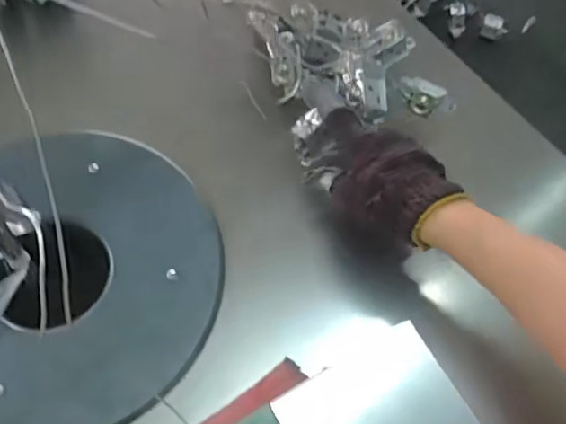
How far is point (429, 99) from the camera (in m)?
0.53
